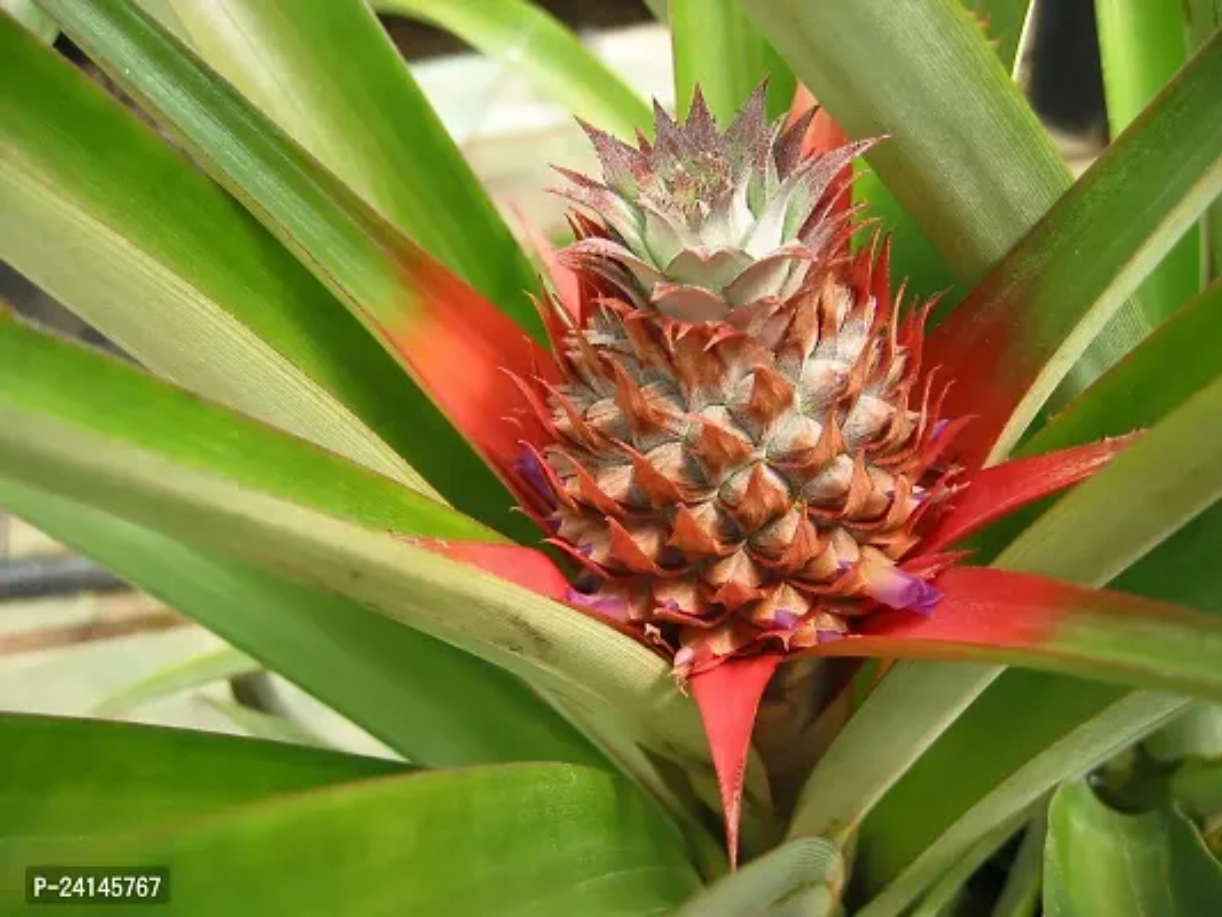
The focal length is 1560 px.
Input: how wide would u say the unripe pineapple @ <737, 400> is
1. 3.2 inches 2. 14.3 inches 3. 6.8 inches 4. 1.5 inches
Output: 1.
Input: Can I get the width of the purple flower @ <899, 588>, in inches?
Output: 0.3 inches
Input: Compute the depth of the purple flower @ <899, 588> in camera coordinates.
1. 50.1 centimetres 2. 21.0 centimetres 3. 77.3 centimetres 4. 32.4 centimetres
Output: 4.
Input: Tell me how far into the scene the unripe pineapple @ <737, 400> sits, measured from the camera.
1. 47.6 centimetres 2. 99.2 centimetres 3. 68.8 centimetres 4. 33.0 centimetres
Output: 4.
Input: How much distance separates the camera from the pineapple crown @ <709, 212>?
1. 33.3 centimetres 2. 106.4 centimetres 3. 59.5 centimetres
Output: 1.
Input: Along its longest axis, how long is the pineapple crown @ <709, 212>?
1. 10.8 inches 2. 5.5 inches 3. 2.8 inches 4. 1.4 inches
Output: 3.
